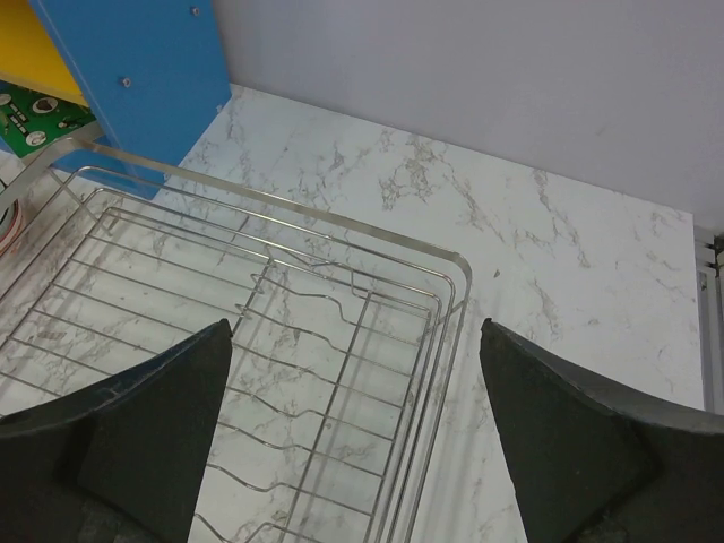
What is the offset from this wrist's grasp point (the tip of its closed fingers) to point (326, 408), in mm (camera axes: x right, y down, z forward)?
(-29, 106, 261)

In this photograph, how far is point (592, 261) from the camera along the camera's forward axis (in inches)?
19.98

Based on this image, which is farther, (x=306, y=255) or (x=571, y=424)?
(x=306, y=255)

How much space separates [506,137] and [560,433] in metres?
0.524

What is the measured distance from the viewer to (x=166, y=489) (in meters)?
0.101

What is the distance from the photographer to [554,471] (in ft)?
0.310

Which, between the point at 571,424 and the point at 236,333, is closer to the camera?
the point at 571,424

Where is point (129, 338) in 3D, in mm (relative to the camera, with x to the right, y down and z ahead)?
(-227, 65, 433)

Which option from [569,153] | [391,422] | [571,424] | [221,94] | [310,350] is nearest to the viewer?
[571,424]

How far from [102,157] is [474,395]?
50.2cm

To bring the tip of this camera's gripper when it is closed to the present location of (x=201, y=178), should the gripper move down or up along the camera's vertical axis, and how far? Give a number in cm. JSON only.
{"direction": "up", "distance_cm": 10.6}

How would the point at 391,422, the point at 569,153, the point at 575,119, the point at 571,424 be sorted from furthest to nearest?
1. the point at 569,153
2. the point at 575,119
3. the point at 391,422
4. the point at 571,424

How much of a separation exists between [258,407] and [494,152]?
427 millimetres

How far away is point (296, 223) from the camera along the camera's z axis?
51.2 centimetres

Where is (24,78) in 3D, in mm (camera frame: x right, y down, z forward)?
(-309, -179, 403)

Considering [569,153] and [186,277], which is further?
[569,153]

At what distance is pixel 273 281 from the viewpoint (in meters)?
0.471

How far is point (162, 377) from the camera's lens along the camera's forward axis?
9.9 centimetres

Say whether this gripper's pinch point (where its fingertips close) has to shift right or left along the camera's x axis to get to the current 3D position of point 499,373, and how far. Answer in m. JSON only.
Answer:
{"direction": "right", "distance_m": 0.043}

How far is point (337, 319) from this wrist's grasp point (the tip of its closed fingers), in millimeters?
308

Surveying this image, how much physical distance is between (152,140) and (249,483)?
36.9cm

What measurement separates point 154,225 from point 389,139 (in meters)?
0.311

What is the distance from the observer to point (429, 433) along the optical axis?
40.5 cm

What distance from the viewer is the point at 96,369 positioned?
41.6cm

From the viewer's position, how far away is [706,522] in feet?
0.188

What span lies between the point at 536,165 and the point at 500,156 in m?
0.048

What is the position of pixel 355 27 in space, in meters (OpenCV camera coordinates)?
(-0.005, -0.279, 0.501)
